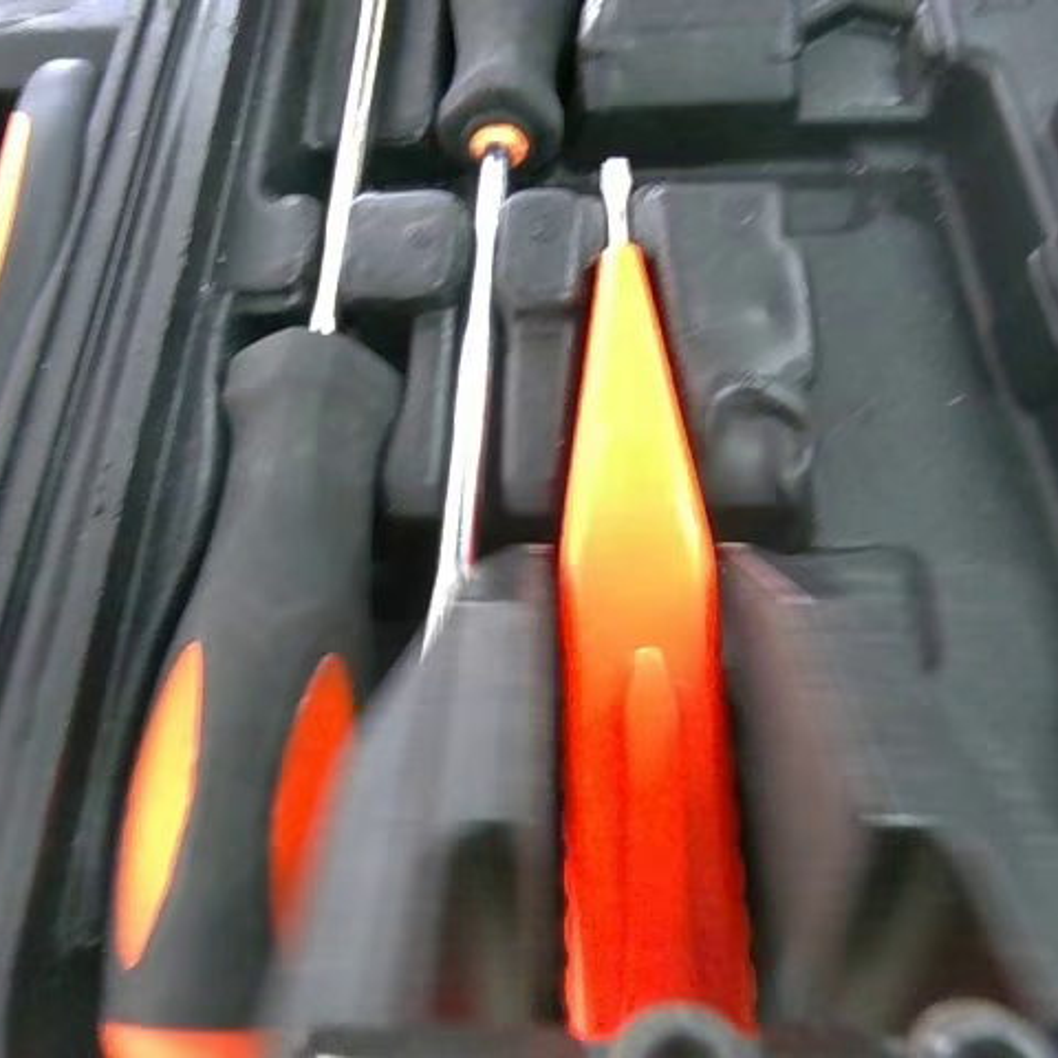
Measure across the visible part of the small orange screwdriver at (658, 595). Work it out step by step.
Real size ≈ 1.6 cm
Opposite edges: (560, 602), (717, 592)
Apparent size = √((717 - 560)² + (602 - 592)²) = 157 px
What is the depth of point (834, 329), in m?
0.132
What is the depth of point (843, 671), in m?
0.072
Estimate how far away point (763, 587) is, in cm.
8.7
